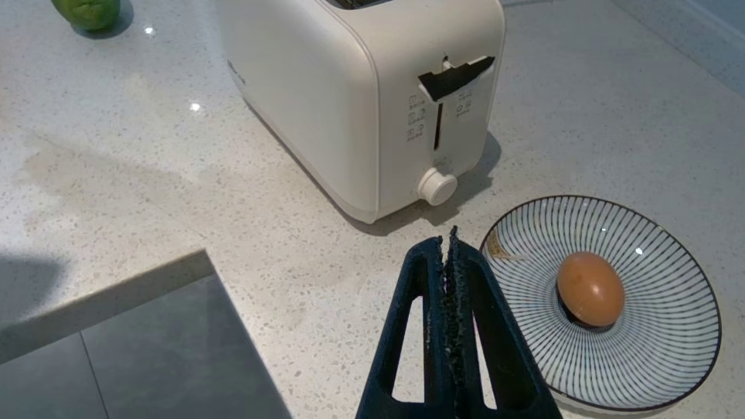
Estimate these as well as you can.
> Check whether the width of the egg at (590, 284) is under 7 cm. Yes or no?
Yes.
> Of the white toaster at (363, 74) and the striped plate at (631, 368), which lies nearer to the camera? Answer in a sentence.
That's the white toaster.
> Looking at this photo, what's the depth of the egg at (590, 284)? Tell me briefly.
35.9 cm or so.
